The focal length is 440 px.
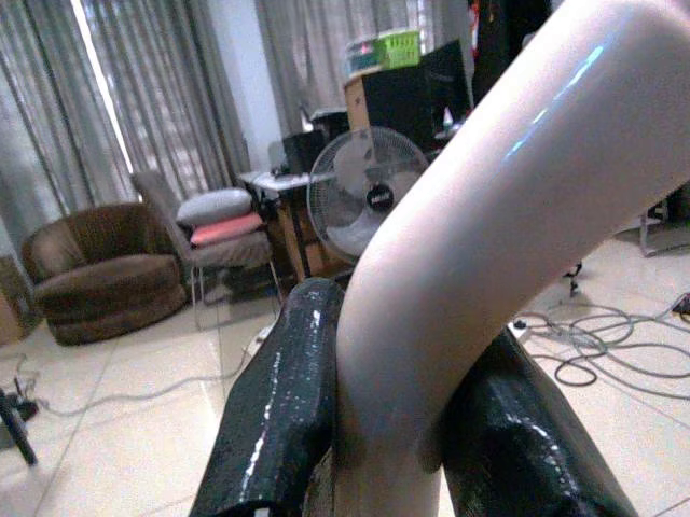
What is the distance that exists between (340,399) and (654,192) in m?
0.056

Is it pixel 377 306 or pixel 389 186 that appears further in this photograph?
pixel 389 186

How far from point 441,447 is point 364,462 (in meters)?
0.013

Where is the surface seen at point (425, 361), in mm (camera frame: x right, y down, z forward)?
(11, 15, 61)

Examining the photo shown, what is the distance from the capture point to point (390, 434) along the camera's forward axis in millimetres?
66

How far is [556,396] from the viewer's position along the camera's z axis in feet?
0.205

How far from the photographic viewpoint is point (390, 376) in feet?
0.204

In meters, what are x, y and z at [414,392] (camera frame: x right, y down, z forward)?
(0.010, 0.020, 0.063)

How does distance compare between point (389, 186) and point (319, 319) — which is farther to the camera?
point (389, 186)

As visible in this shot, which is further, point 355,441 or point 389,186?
point 389,186

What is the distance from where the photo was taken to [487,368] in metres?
0.065

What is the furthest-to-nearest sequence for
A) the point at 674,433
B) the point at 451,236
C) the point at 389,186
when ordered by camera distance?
the point at 389,186, the point at 674,433, the point at 451,236

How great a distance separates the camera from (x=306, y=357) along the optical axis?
0.064 meters

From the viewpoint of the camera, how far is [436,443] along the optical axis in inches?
2.71

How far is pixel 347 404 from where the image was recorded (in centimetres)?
6.7

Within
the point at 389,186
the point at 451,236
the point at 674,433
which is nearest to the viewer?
the point at 451,236

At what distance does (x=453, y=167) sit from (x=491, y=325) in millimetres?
23

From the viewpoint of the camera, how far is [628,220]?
6.5cm

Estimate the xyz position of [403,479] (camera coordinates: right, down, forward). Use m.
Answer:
(0.010, 0.037, 0.071)

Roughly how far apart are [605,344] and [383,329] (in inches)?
59.27

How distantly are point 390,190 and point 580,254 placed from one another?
129.7cm

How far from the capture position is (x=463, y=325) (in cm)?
5.9
